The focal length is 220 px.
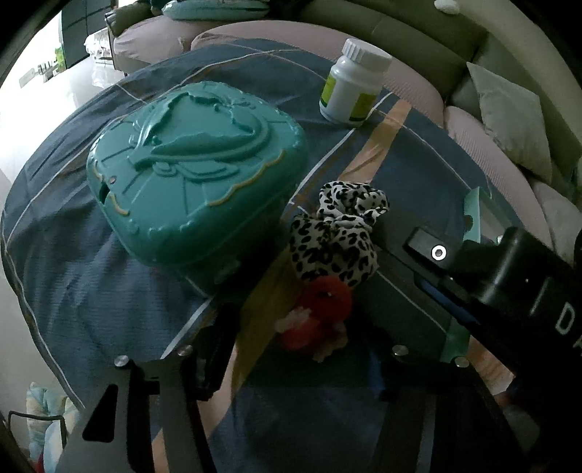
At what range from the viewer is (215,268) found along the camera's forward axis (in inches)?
3.32

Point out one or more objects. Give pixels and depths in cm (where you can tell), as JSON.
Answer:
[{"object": "white pill bottle", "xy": [351, 84], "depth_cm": 16.8}, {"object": "leopard-print scrunchie", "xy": [337, 233], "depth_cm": 11.0}, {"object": "blue blanket", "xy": [91, 277]}, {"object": "red fluffy hair tie", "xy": [320, 313]}, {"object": "teal box", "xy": [193, 171], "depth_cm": 5.9}]

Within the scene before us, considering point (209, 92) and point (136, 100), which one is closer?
point (209, 92)

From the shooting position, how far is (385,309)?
139mm

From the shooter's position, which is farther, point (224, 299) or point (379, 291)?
point (379, 291)

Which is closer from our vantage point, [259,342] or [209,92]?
[209,92]

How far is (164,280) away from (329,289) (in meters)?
0.09

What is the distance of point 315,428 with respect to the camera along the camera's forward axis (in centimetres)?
9.9

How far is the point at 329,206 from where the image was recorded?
0.469 feet

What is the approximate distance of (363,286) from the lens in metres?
0.14

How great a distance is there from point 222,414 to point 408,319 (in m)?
0.14

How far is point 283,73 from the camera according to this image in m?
0.23

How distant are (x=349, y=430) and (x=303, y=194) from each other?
166 mm

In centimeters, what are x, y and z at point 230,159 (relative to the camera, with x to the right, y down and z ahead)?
(-1.8, -2.8, 6.3)

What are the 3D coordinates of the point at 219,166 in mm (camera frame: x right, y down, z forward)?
(-21, -25, 61)

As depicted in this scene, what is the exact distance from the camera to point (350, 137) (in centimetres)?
20.4

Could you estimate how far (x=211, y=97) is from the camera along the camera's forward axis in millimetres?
70

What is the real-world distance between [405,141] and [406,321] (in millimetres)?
211
